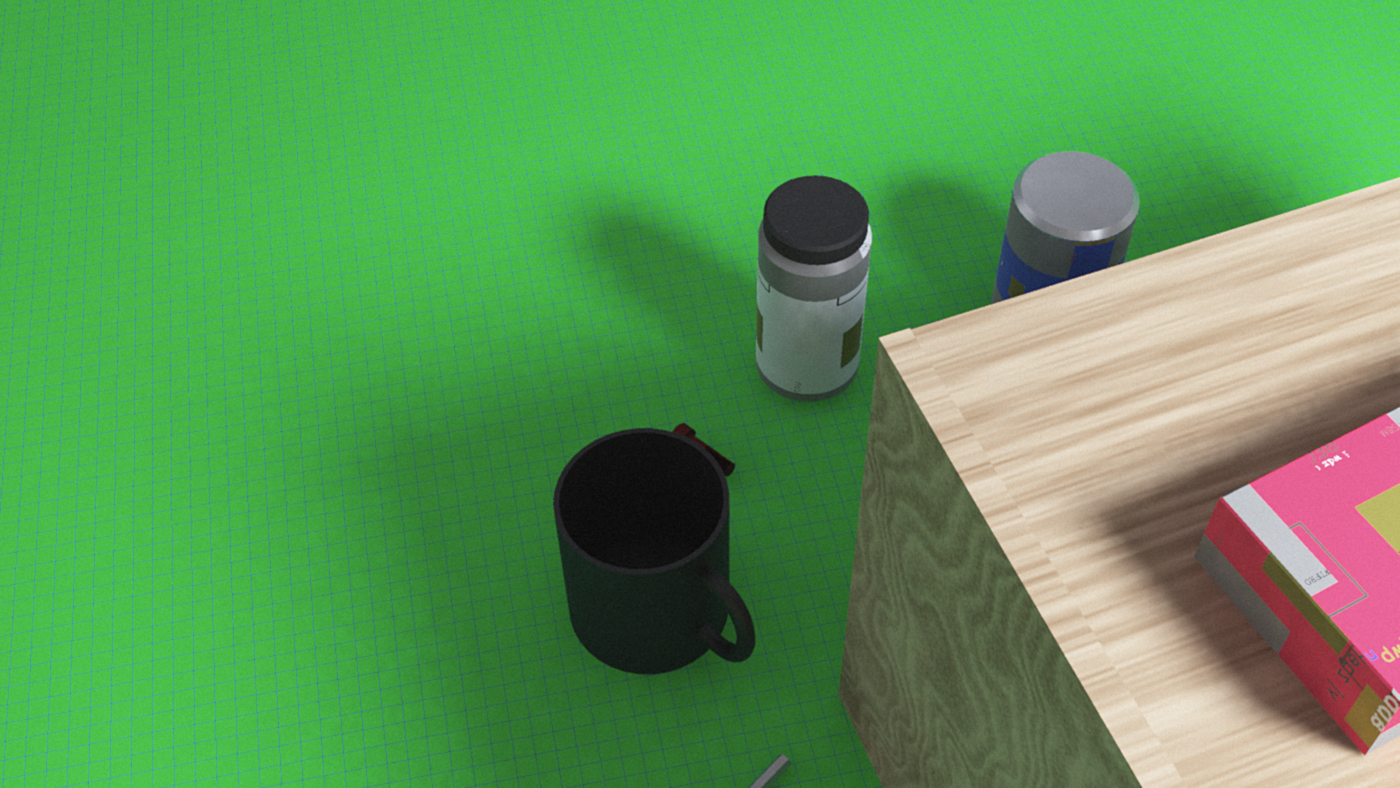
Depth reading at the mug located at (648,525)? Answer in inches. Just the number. 37.0
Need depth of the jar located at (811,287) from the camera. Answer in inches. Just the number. 36.2
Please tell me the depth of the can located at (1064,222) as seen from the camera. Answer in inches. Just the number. 37.4
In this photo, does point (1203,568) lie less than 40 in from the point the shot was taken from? yes
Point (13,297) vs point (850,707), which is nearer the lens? point (850,707)
